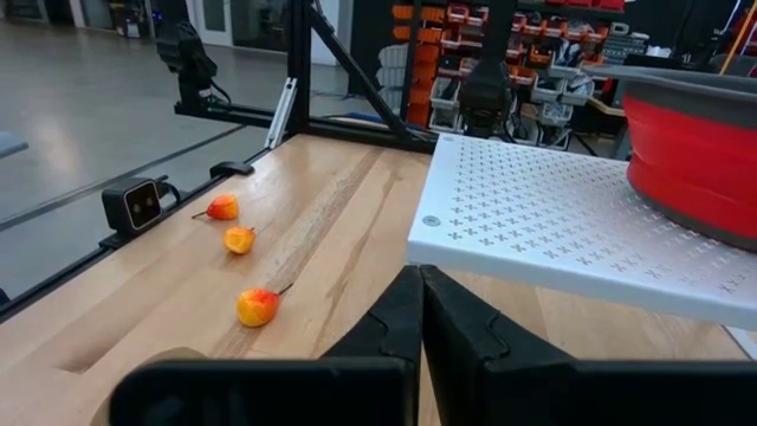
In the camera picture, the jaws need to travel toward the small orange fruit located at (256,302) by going down.
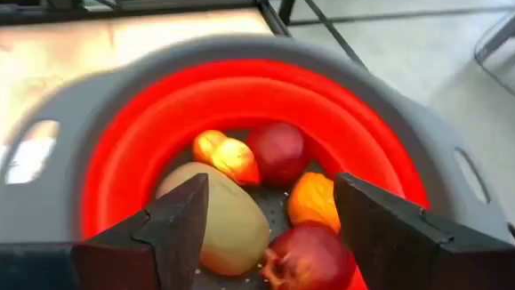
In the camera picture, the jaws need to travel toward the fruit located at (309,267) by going down.
